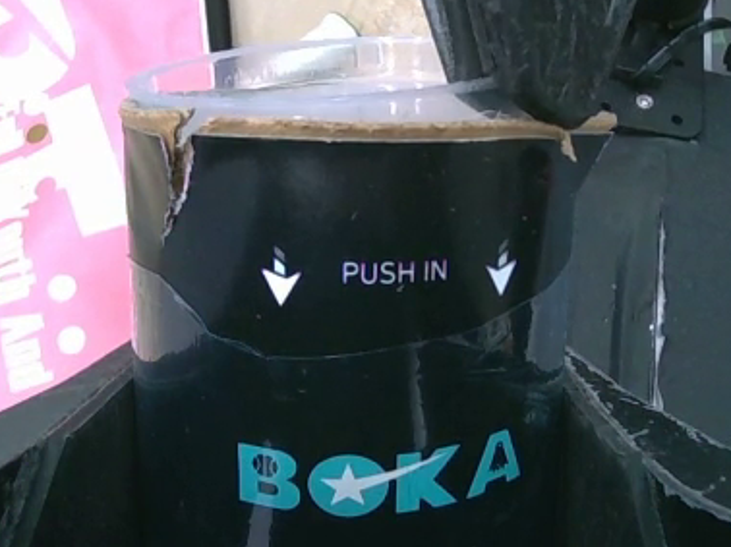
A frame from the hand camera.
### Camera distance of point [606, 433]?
94 millimetres

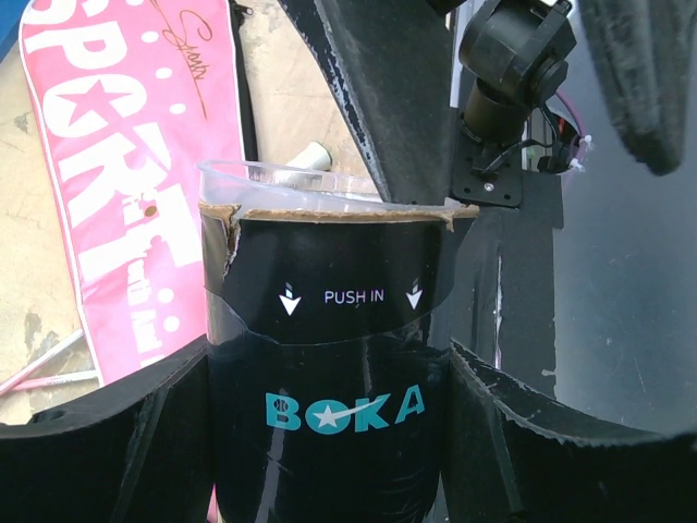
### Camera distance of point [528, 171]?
445 millimetres

